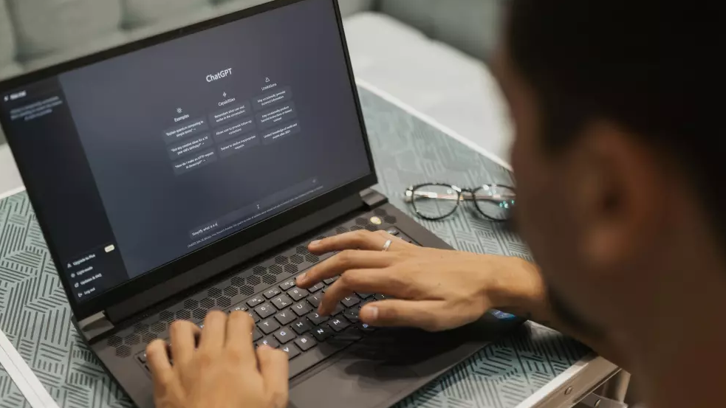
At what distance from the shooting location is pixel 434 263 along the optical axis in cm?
80

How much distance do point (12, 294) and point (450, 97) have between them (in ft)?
2.95

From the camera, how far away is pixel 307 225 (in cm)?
92

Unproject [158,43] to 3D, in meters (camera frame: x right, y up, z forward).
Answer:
(-0.21, 0.17, 0.77)

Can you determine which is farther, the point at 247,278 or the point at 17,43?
the point at 17,43

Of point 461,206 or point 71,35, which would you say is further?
point 71,35

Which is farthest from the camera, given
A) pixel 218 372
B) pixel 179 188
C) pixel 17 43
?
pixel 17 43

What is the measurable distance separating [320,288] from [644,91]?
53 centimetres

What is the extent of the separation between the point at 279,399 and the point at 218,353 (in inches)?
3.0

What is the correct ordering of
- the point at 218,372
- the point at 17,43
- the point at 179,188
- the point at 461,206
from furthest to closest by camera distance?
1. the point at 17,43
2. the point at 461,206
3. the point at 179,188
4. the point at 218,372

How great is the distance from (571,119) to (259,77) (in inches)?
20.1

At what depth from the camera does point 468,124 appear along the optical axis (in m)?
1.42

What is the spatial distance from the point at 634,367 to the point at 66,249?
1.74 ft

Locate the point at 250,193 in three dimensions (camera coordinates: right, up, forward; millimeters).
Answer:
(-128, 12, 860)

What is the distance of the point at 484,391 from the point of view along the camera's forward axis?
2.54 ft

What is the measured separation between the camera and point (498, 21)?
0.43 metres

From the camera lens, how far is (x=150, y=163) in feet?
2.56

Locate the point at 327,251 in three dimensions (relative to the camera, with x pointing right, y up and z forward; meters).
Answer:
(-0.04, -0.05, 0.85)

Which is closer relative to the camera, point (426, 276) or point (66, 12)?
point (426, 276)

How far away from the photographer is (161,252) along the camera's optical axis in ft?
2.64

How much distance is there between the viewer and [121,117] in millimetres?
754

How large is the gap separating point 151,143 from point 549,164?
0.49 metres

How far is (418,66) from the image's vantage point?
5.20 feet
